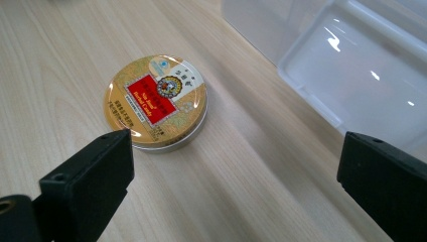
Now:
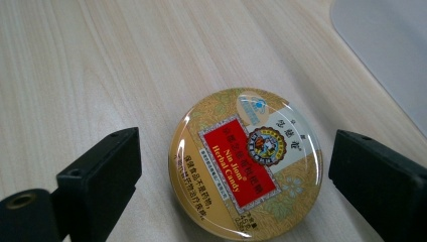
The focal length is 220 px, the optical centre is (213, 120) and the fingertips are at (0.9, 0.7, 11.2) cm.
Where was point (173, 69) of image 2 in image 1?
[111, 58]
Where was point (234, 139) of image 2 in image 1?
[148, 86]
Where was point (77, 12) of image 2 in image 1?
[33, 30]
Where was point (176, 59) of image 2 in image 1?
[113, 52]
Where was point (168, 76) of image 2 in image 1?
[108, 63]
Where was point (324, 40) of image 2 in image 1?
[218, 27]
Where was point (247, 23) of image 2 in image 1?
[163, 23]
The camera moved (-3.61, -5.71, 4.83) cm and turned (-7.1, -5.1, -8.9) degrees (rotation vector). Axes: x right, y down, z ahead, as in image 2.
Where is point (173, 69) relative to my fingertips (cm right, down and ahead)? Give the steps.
Same point in image 1: (111, 58)
Lens distortion: small
Corrected for the turn = (111, 58) rotated by (7.1, 5.1, 8.9) degrees = (143, 16)
Disparity in y = 16 − 69 = -53 px
Pixels from centre = 16 − 120 = -104 px
Depth = (focal length × move down − pixels from centre × move ahead) / disparity = (220 × (-5.71) − (-104) × 4.83) / (-53) = (-1256.2 − (-502.32)) / (-53) = -753.88 / (-53) = 14.2 cm
Right of the camera = (x − centre x) × depth / focal length = (173 − 213) × 14.2 / 220 = -2.6 cm
Down from the camera = (y − centre y) × depth / focal length = (69 − 120) × 14.2 / 220 = -3.3 cm
From the fingertips = (right, down, depth) − fingertips = (-2.6, -3.3, 14.2) − (0.9, 0.7, 11.2) = (-3.5, -4.0, 3.0) cm
Would closing now pinch that exact spot? no
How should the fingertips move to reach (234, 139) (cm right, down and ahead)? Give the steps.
Same point in image 1: (148, 86)
Lens distortion: small
Corrected for the turn = (148, 86) rotated by (7.1, 5.1, 8.9) degrees = (175, 50)
Disparity in y = 50 − 139 = -89 px
Pixels from centre = 50 − 120 = -70 px
Depth = (focal length × move down − pixels from centre × move ahead) / disparity = (220 × (-5.71) − (-70) × 4.83) / (-89) = (-1256.2 − (-338.1)) / (-89) = -918.1 / (-89) = 10.3 cm
Right of the camera = (x − centre x) × depth / focal length = (234 − 213) × 10.3 / 220 = 1.0 cm
Down from the camera = (y − centre y) × depth / focal length = (139 − 120) × 10.3 / 220 = 0.9 cm
From the fingertips = (right, down, depth) − fingertips = (1.0, 0.9, 10.3) − (0.9, 0.7, 11.2) = (0.1, 0.2, -0.9) cm
Would closing now pinch that exact spot? yes
